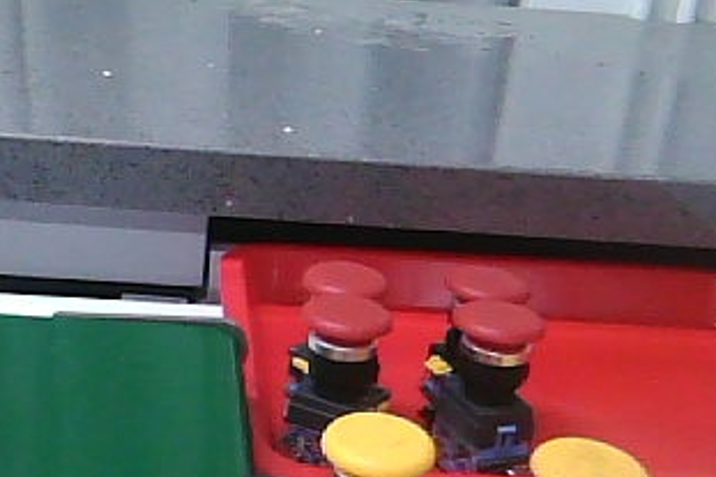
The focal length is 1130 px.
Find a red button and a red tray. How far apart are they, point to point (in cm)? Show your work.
Red button: pixel (344, 319), depth ≈ 46.0 cm
Red tray: pixel (707, 372), depth ≈ 61.4 cm
Difference in the image plane ≈ 21.4 cm
Depth difference = 61.4 - 46.0 = 15.4 cm
Total distance = √(difference in the image plane² + depth difference²) = √(21.4² + 15.4²) = 26.4 cm
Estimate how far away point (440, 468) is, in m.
0.507
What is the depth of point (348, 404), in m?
0.471
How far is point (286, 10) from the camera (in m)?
1.072
